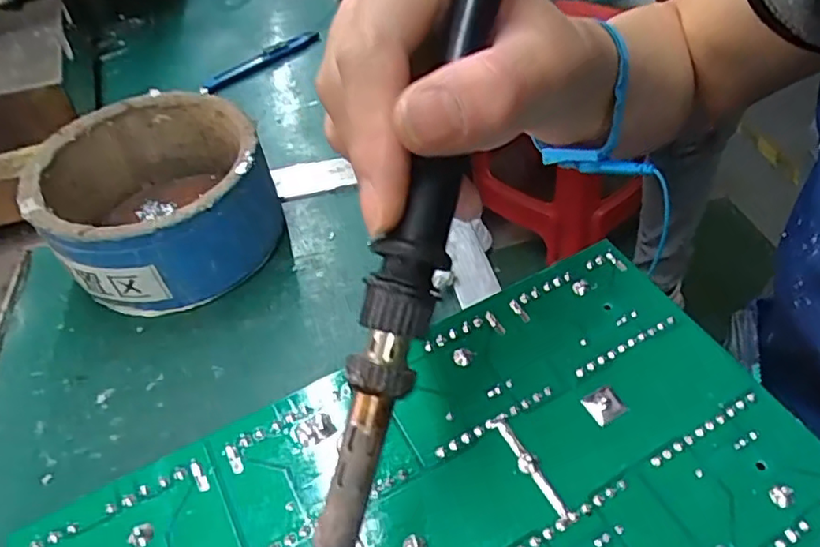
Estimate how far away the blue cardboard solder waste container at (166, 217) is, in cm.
35.6
